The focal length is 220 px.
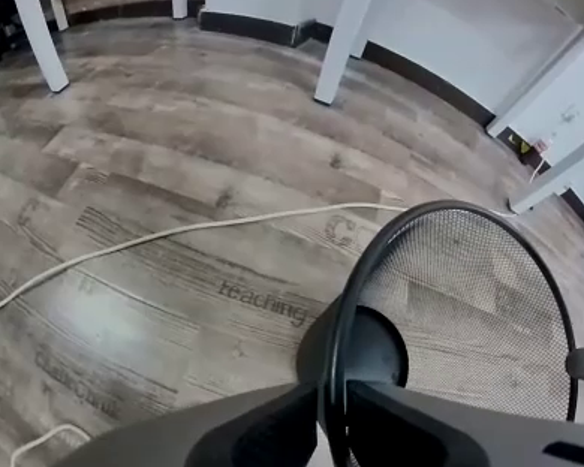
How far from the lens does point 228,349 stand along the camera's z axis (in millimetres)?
303

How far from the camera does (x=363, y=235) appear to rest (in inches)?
16.90

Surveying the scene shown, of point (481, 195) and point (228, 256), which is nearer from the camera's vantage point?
point (228, 256)

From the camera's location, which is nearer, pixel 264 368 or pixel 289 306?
pixel 264 368

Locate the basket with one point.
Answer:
[484,297]

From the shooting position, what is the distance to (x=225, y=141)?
499 mm

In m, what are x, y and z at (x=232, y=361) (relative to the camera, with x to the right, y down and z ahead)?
(-0.092, 0.181, 0.295)

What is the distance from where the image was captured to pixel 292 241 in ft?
1.31

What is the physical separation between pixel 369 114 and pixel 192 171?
1.742ft

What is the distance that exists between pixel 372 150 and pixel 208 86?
488mm

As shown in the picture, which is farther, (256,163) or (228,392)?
(256,163)

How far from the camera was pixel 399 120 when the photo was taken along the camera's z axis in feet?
2.21

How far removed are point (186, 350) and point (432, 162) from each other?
75.6cm

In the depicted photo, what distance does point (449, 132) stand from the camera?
0.73m

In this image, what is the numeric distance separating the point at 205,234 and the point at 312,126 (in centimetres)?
38.1

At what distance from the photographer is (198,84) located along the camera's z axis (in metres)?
0.60

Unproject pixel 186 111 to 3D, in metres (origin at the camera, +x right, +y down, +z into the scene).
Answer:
(-0.266, -0.307, 0.539)

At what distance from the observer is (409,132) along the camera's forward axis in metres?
0.65
